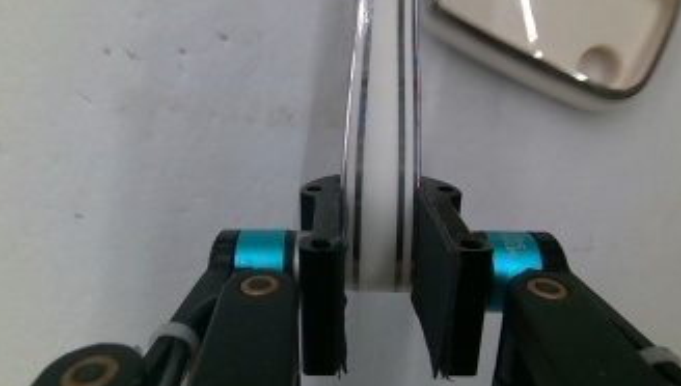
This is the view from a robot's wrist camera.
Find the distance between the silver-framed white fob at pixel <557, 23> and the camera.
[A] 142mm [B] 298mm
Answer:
A
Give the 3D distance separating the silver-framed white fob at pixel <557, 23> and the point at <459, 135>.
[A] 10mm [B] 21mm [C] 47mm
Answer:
C
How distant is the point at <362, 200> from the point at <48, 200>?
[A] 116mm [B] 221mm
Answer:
A
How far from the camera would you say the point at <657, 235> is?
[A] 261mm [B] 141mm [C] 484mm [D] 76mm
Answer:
B
